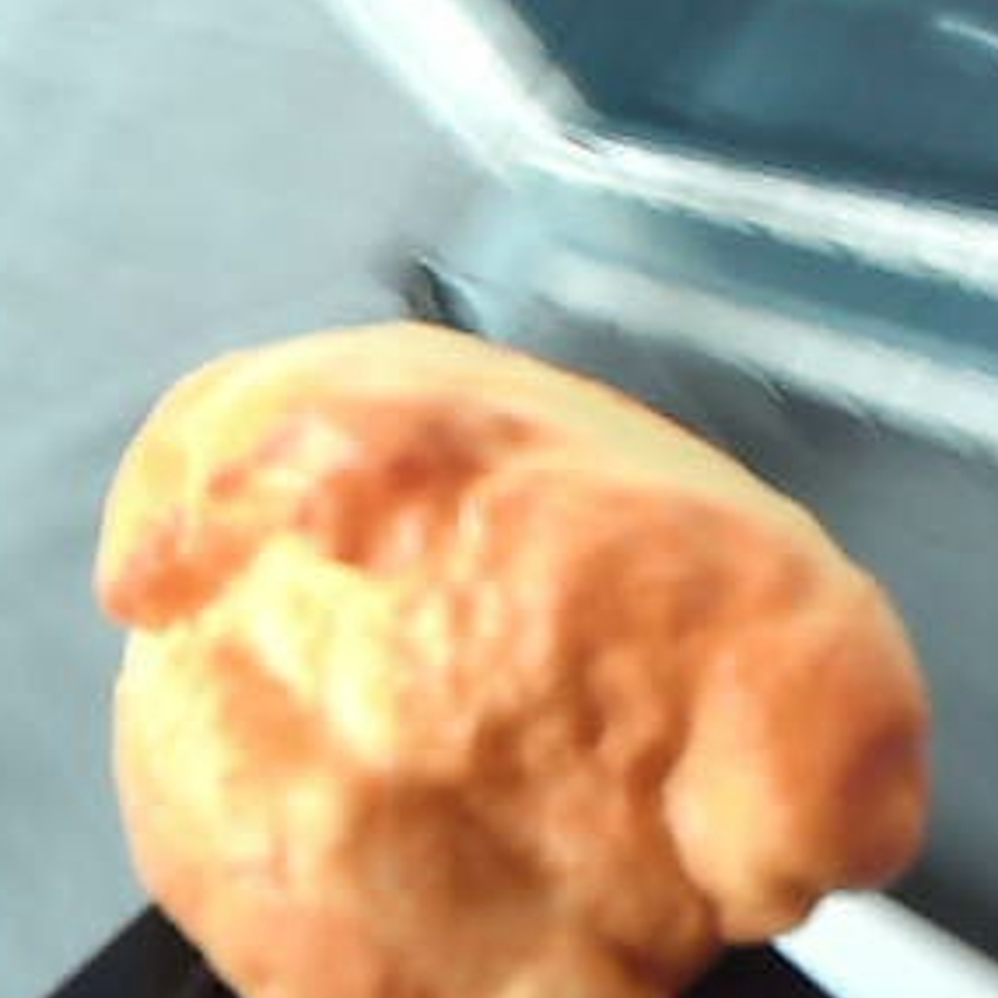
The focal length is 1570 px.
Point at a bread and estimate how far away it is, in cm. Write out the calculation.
Position in the image: (513, 709)
Edges: (124, 459), (730, 941)
Apparent span = sqrt((730 - 124)^2 + (941 - 459)^2) = 774 px
Actual span: about 4.6 cm
Distance = focal length * actual span / apparent span = 1570 * 4.6 / 774 = 9.3 cm
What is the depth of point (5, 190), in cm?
71.0
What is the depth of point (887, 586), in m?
0.366
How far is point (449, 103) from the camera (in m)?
0.434
